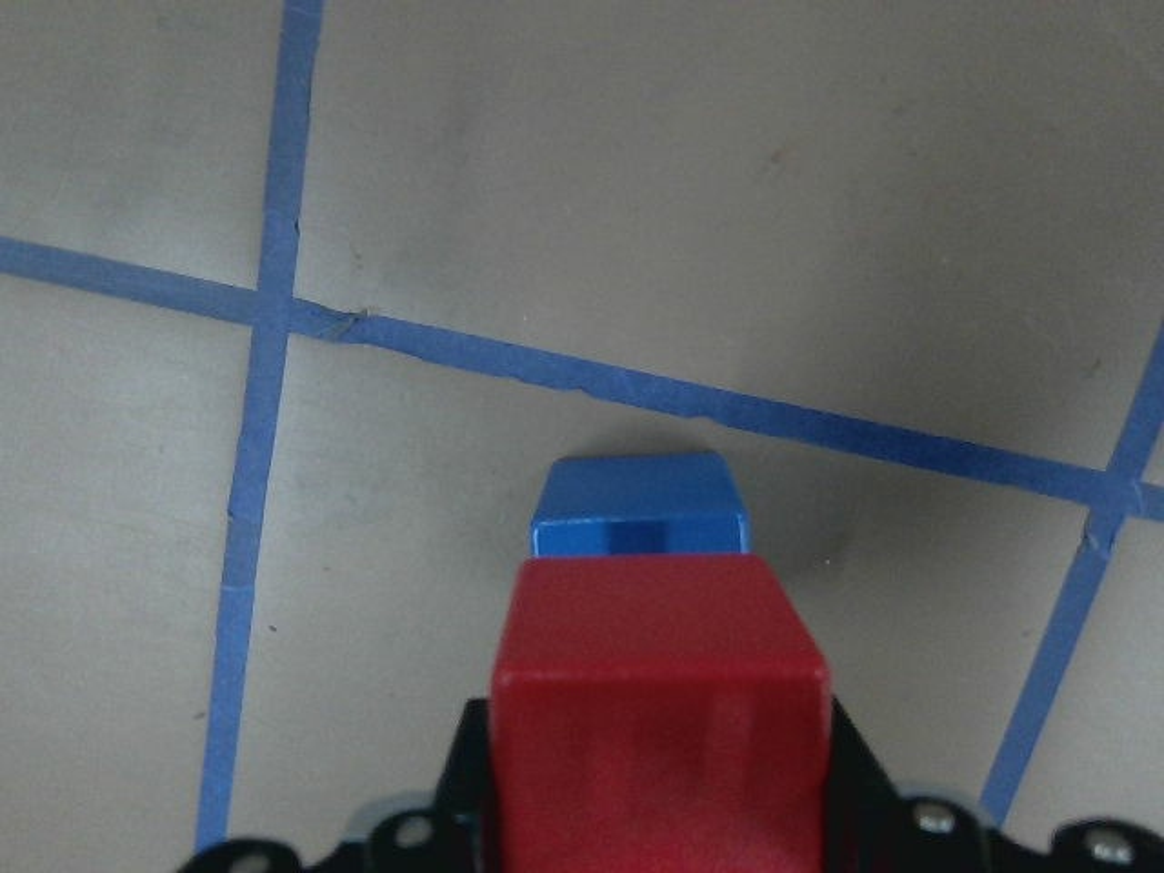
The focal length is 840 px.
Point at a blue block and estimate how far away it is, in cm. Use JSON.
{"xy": [648, 504], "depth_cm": 19.9}
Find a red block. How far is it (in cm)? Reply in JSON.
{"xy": [661, 708], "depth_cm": 12.1}
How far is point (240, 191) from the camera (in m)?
0.22
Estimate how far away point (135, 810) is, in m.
0.27
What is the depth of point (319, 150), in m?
0.22
